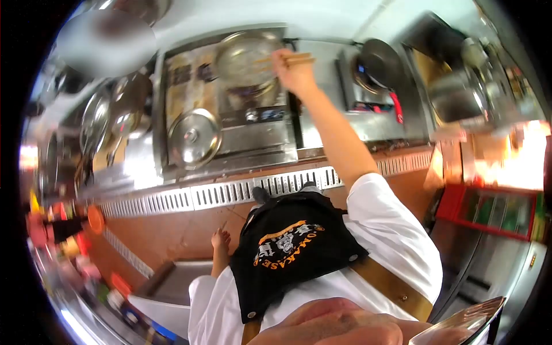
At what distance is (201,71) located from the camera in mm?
572

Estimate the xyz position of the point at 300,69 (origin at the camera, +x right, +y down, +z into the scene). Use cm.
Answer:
(2.2, -23.0, 33.2)

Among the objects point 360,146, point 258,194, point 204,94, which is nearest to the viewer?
point 360,146

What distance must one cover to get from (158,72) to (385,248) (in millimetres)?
1074

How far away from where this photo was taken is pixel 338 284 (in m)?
0.198

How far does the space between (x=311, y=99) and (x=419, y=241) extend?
0.336 meters

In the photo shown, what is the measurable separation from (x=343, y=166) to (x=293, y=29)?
1.038m

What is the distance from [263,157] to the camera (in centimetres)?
96.0

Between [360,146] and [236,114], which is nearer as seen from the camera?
[360,146]

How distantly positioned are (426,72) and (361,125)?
0.651m

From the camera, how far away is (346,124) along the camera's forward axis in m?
0.363

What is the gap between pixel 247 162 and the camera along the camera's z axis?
0.955 m

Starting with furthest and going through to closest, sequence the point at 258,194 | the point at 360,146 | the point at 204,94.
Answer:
the point at 258,194 > the point at 204,94 > the point at 360,146

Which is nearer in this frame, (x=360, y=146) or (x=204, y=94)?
(x=360, y=146)

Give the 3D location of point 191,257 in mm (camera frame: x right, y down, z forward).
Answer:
(-941, 784, 1352)

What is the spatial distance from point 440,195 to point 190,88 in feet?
9.328

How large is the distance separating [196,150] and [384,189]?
79.8cm

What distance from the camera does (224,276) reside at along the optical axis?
0.313 meters

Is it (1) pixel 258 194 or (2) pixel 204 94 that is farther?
(1) pixel 258 194

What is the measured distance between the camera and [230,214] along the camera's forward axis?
53.83 inches

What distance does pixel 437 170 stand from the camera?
1.744m

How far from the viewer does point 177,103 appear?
0.740 metres

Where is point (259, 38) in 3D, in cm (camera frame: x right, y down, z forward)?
(-12.3, -55.5, 55.0)
